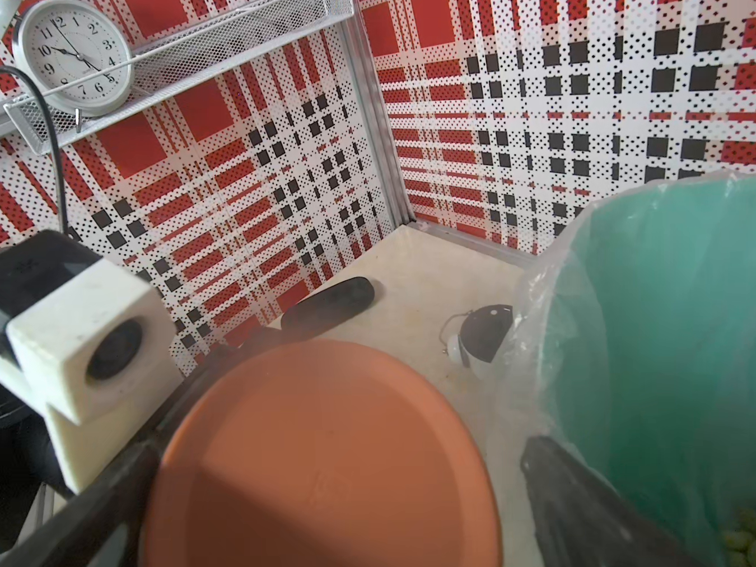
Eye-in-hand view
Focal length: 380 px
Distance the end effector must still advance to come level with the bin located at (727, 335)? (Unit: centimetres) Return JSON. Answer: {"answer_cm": 12.3}
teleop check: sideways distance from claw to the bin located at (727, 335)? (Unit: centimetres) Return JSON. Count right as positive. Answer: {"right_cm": 23.4}
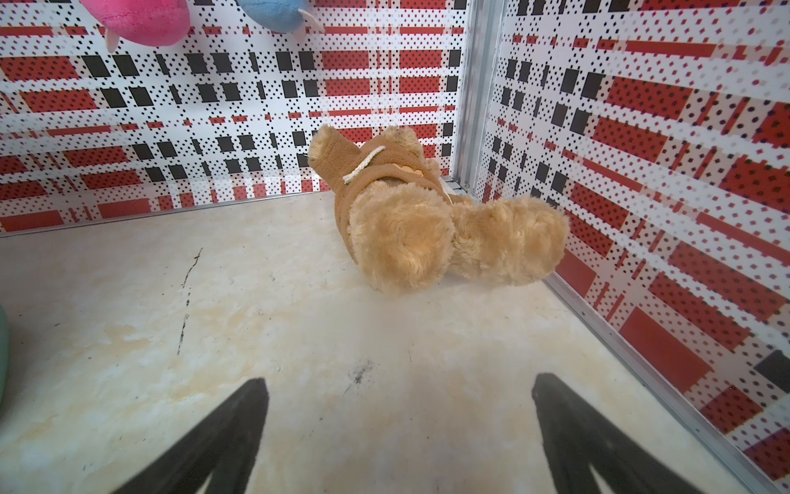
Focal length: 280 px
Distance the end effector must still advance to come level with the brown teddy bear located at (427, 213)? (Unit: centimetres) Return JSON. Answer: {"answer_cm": 9.2}
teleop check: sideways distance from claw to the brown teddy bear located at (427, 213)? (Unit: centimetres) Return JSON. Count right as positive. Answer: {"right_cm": 1.6}
